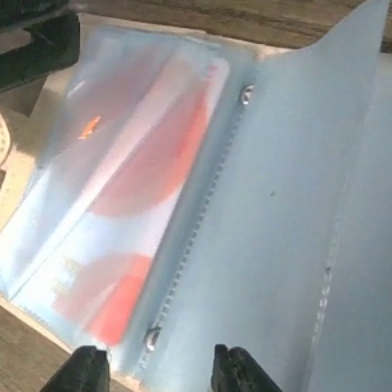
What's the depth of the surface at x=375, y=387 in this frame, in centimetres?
It's 11.7 centimetres away.
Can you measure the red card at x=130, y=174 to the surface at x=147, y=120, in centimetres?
approx 1.7 centimetres
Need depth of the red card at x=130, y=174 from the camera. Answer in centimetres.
Depth: 15.4 centimetres.
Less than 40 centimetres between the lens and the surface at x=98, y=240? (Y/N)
Y
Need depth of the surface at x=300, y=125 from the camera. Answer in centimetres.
I'd say 13.2 centimetres.
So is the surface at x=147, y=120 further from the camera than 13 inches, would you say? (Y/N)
N
